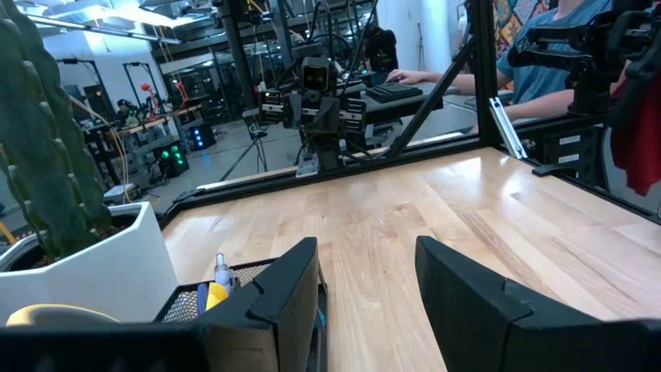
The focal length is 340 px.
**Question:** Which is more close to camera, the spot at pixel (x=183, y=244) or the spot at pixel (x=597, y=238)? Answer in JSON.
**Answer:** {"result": "spot at pixel (x=597, y=238)"}

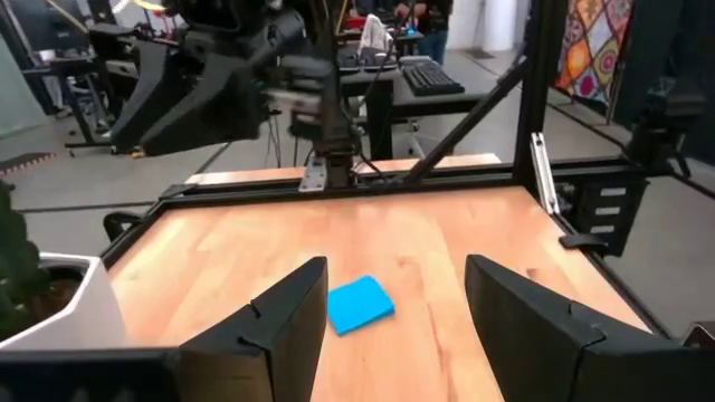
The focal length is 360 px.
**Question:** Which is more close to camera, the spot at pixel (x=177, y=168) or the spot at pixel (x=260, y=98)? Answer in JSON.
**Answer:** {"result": "spot at pixel (x=260, y=98)"}

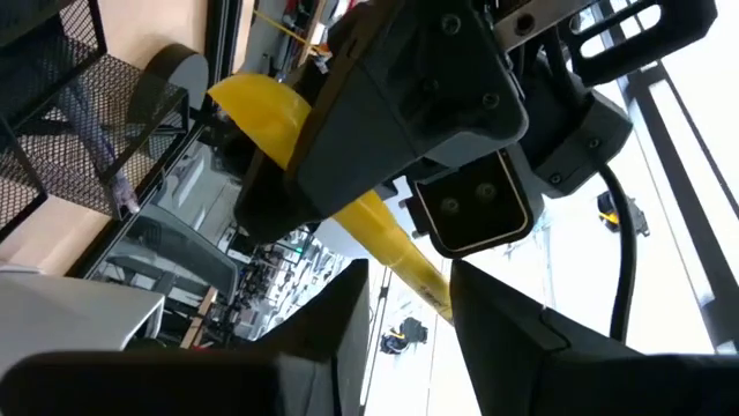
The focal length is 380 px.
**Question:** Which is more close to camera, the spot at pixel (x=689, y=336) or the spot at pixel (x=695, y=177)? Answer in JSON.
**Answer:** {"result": "spot at pixel (x=695, y=177)"}

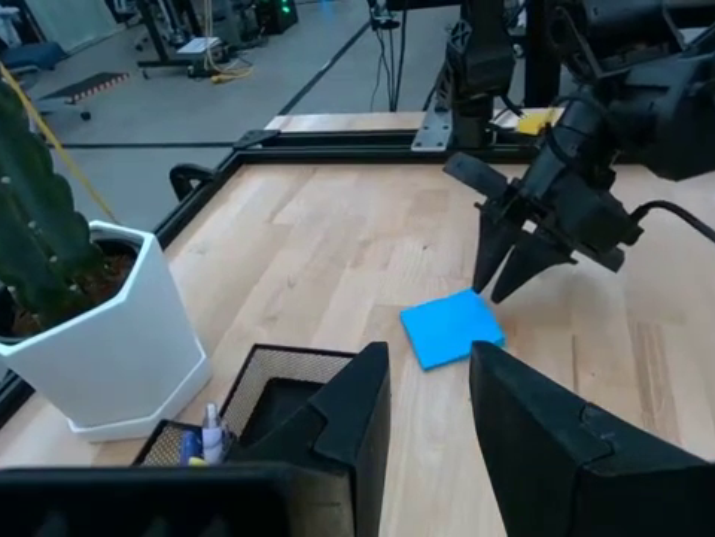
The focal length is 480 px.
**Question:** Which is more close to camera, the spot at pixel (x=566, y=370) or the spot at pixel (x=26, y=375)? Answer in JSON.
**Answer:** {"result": "spot at pixel (x=26, y=375)"}

